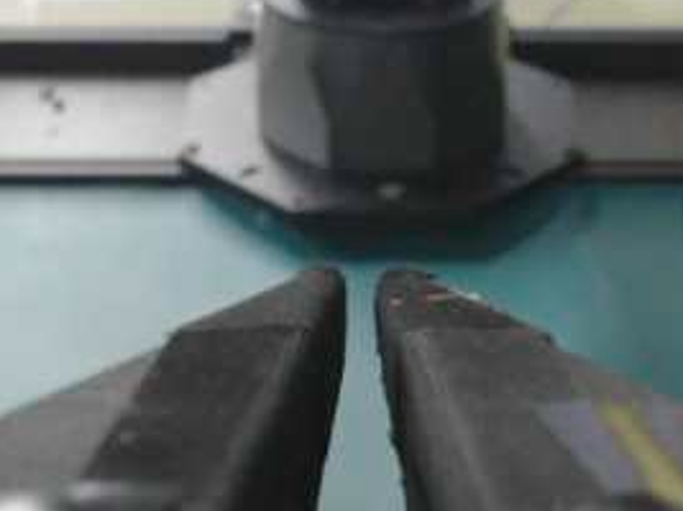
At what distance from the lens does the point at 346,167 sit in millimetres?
827

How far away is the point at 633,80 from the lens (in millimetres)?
975

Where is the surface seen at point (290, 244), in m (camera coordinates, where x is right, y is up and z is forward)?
(-0.025, 0.006, 0.790)

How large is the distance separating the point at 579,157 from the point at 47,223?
0.279 meters

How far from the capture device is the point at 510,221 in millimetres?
808

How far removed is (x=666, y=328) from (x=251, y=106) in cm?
30.2

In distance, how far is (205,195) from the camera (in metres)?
0.837

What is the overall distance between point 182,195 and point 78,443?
0.765m

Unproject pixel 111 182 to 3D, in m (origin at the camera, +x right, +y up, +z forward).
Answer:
(-0.121, 0.038, 0.854)

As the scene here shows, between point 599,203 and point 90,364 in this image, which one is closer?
point 90,364

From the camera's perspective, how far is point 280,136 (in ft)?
2.790

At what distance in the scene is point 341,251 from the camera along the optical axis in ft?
2.559

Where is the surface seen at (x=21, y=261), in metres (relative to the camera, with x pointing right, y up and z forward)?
(-0.152, -0.003, 0.777)

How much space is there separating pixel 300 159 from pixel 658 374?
0.815ft

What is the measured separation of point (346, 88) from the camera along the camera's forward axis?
0.807m

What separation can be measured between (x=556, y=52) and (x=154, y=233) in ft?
1.027

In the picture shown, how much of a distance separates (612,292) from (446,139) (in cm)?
13.2

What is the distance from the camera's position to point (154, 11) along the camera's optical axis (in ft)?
4.178

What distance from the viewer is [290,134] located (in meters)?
0.844
